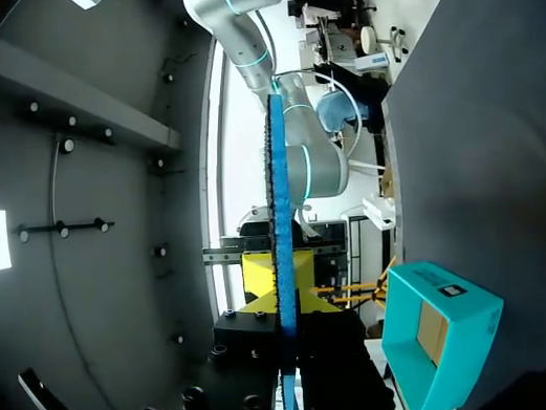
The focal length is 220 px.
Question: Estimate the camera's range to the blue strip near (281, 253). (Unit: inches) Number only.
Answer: 3.1

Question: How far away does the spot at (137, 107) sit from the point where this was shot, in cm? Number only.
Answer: 241.9

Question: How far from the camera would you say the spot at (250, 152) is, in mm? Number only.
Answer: 3268

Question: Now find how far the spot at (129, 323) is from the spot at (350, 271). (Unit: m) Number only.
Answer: 2.845

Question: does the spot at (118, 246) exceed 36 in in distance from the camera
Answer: Yes.

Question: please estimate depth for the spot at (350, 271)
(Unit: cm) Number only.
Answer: 250.4

